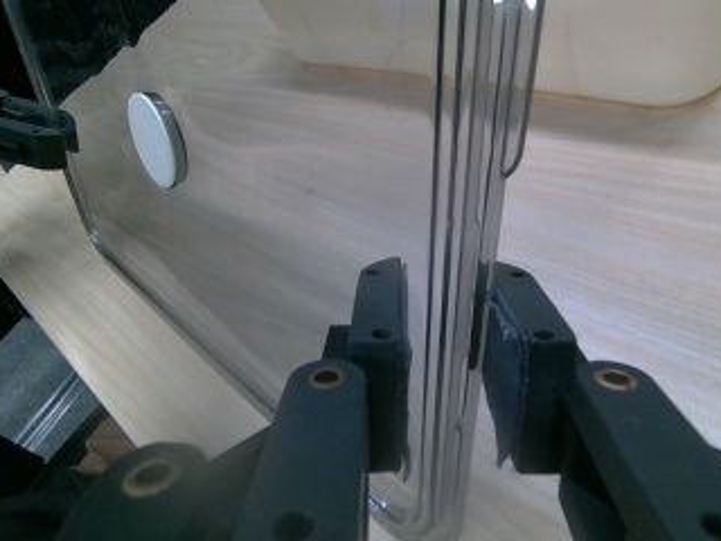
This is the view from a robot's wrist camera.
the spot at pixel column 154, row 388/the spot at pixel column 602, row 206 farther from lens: the spot at pixel column 154, row 388
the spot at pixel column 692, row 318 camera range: 0.153 m
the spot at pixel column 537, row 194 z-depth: 0.207 m
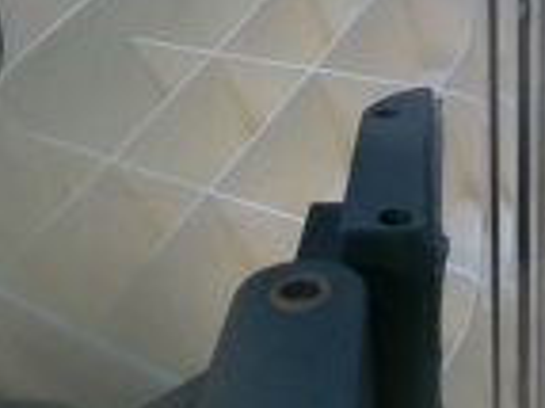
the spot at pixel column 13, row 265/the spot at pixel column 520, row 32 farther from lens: the spot at pixel column 13, row 265
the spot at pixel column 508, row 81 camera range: 0.080 m
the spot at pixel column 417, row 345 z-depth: 0.078 m
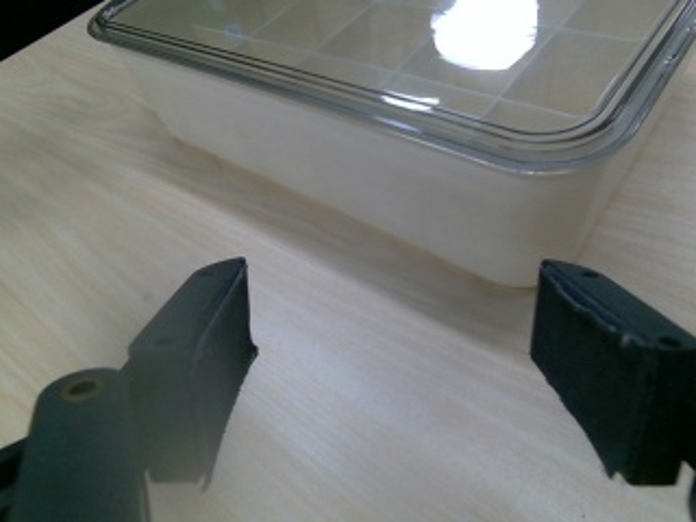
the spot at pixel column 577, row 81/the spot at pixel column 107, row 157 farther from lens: the spot at pixel column 107, row 157
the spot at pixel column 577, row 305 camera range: 0.082 m
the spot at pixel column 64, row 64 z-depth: 0.444 m
